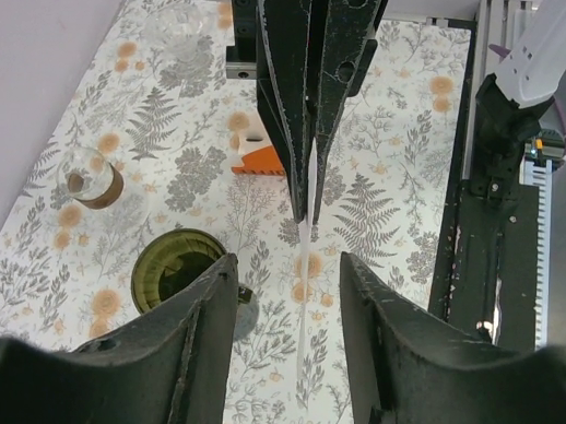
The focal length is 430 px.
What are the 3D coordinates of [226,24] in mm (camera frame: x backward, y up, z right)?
(-847, 373, -112)

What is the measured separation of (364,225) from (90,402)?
2.036 ft

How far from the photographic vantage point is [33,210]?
2.431 ft

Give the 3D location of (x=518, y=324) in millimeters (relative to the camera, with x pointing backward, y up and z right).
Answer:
(-564, -150, 316)

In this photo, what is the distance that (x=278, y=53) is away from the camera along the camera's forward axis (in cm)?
18.4

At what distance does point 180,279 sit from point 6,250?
0.409 m

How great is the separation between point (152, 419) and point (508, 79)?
593 mm

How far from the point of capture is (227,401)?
583 millimetres

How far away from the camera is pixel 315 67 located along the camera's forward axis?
19.3 centimetres

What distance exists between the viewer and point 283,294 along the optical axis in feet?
2.060

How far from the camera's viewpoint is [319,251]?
0.645 meters

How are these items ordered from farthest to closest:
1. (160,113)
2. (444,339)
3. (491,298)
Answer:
1. (160,113)
2. (491,298)
3. (444,339)

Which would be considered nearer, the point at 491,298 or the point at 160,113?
the point at 491,298

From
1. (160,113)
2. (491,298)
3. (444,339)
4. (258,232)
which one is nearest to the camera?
(444,339)

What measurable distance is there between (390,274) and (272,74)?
0.479 meters

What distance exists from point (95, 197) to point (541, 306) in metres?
0.636

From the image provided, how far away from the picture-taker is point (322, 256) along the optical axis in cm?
64.2

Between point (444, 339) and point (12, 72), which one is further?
point (12, 72)

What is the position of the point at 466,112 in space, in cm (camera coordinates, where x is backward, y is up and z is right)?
(-70.1, 16.6, 30.5)

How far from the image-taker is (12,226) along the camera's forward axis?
28.89 inches

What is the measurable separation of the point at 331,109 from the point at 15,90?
720 mm

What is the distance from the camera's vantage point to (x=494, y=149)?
0.636 metres

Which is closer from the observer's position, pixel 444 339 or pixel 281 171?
pixel 444 339
